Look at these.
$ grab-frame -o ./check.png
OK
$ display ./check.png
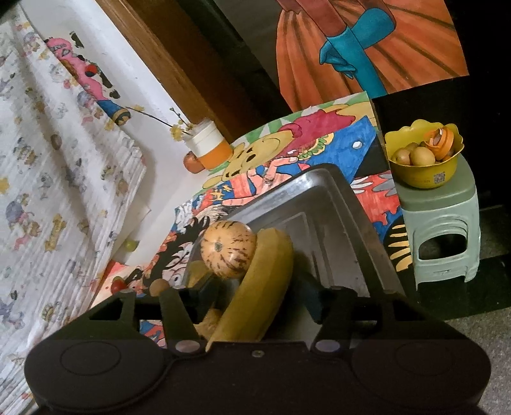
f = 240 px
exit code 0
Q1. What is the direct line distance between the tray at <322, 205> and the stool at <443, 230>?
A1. 48 cm.

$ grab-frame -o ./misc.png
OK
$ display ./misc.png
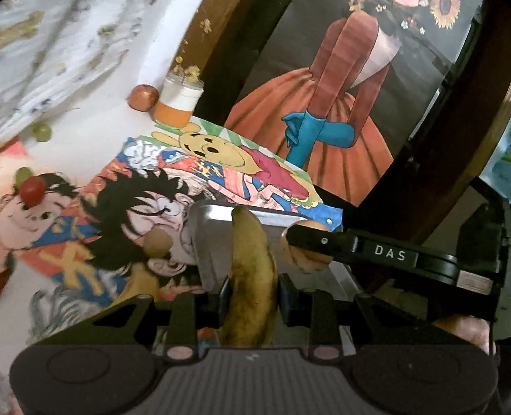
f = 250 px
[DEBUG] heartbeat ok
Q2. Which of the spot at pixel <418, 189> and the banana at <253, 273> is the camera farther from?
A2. The spot at pixel <418, 189>.

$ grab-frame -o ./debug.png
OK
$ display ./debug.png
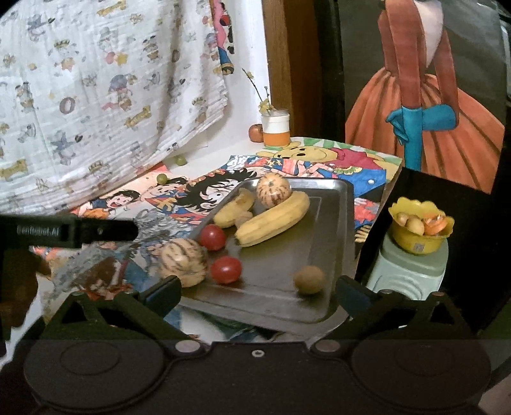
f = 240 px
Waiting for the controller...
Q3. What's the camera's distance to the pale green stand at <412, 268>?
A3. 57 cm.

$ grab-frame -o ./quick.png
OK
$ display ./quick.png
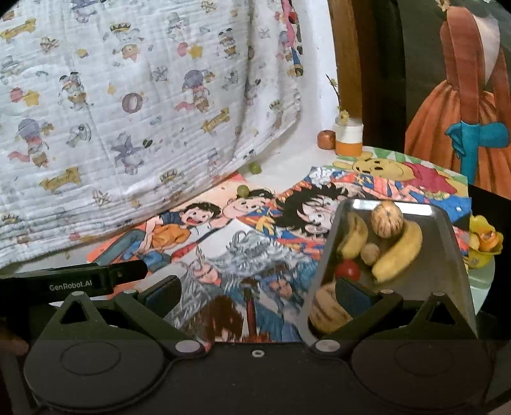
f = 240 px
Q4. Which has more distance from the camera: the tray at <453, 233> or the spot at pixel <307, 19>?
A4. The spot at pixel <307, 19>.

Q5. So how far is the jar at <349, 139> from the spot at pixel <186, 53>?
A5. 46 cm.

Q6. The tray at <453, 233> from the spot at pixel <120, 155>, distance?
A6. 54 cm.

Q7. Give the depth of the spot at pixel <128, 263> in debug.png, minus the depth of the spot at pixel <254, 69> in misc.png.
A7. -42 cm.

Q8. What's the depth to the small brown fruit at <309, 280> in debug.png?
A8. 20 cm.

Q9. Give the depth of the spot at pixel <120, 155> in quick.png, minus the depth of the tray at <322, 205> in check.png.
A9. 11 cm.

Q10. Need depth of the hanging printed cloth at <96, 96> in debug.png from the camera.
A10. 35 cm.

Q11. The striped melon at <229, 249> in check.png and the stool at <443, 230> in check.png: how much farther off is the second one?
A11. 27 cm.

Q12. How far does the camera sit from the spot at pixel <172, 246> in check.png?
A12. 37 cm.

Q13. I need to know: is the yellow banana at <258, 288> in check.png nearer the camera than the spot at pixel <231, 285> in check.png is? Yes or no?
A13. Yes.

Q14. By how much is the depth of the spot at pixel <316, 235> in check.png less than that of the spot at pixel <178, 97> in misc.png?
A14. 23 cm.

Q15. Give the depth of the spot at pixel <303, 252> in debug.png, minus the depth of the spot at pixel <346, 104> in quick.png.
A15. -36 cm.

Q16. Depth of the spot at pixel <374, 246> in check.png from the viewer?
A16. 14 cm.

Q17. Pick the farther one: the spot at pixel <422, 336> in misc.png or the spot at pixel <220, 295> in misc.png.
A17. The spot at pixel <220, 295> in misc.png.

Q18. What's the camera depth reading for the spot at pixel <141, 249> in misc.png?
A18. 21 cm.

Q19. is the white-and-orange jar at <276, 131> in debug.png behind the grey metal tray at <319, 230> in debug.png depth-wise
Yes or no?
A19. Yes.

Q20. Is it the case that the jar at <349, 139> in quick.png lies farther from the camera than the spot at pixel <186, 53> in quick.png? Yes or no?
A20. Yes.

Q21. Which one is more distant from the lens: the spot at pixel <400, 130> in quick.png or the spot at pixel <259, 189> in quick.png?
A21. The spot at pixel <400, 130> in quick.png.

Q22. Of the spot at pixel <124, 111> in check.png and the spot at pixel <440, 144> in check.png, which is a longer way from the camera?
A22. The spot at pixel <124, 111> in check.png.

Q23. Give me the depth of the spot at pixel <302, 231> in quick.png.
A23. 37 cm.

